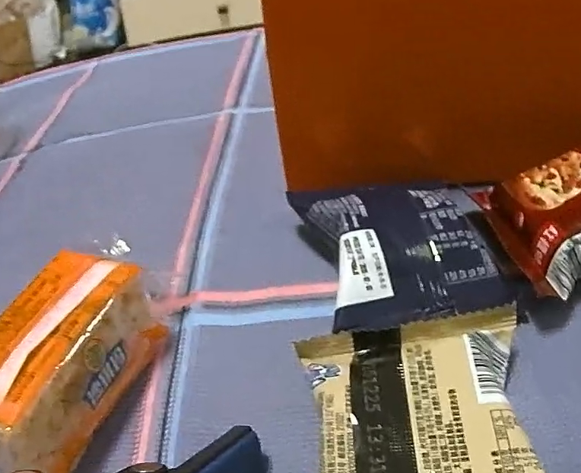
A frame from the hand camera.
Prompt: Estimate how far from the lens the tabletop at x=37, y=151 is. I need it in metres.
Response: about 0.360 m

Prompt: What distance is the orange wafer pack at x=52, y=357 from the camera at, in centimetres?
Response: about 15.5 cm

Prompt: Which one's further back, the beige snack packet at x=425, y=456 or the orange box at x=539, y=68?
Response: the orange box

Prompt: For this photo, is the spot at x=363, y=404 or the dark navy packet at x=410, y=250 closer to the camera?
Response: the spot at x=363, y=404

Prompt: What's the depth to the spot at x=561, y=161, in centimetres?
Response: about 20.5 cm

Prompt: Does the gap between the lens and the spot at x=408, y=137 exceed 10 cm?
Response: yes

